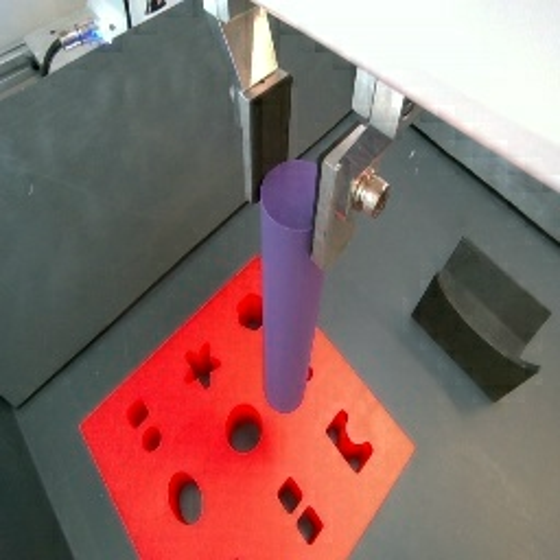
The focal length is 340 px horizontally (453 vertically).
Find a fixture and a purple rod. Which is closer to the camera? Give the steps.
Fixture: pixel (484, 311), depth ≈ 44.0 cm
Purple rod: pixel (292, 285), depth ≈ 17.1 cm
Depths: 17.1 < 44.0
Answer: purple rod
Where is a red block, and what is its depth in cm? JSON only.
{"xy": [154, 405], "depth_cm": 33.4}
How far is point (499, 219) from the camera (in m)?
0.508
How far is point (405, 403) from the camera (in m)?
0.393
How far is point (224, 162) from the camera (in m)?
0.469
